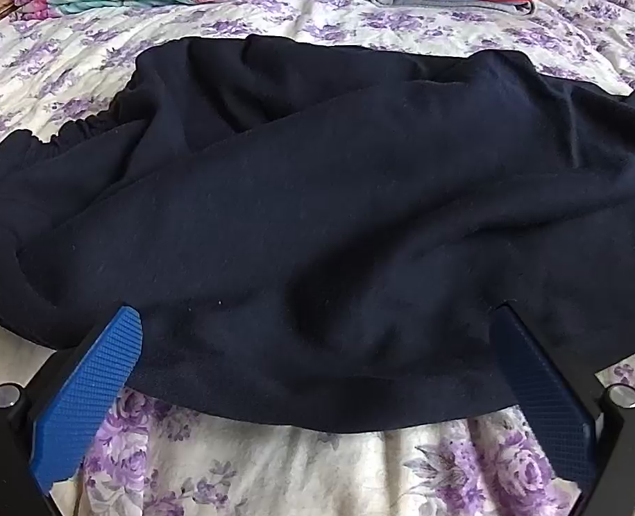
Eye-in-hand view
> Which one is more in the foreground, the surface at (x=235, y=29) or the surface at (x=620, y=182)?
surface at (x=620, y=182)
> Which one is more in the foreground, the surface at (x=399, y=446) or the surface at (x=379, y=130)?
surface at (x=399, y=446)
> Which one is more in the foreground, the surface at (x=320, y=477) or the surface at (x=33, y=126)?
surface at (x=320, y=477)
